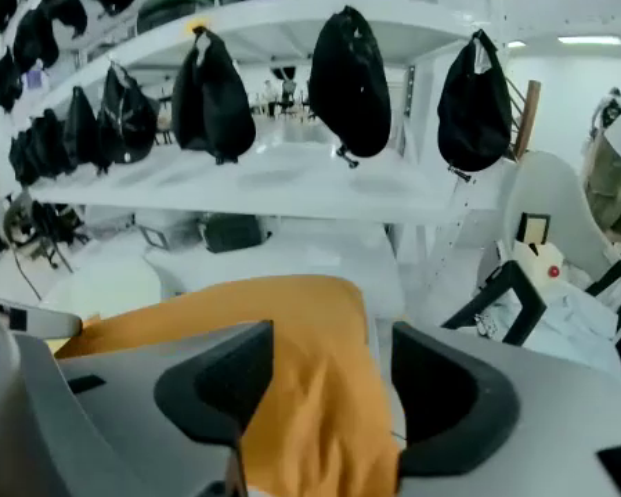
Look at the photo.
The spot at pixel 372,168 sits 62.1 cm from the camera.
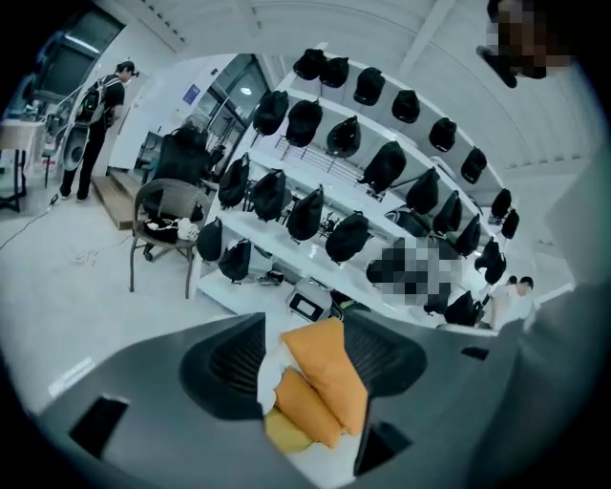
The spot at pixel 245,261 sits 67.2 cm from the camera.
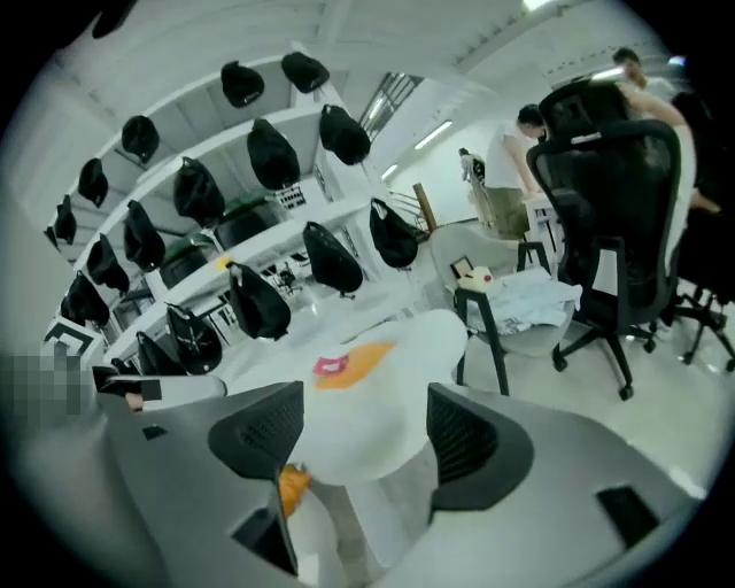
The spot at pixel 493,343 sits 43.3 cm from the camera.
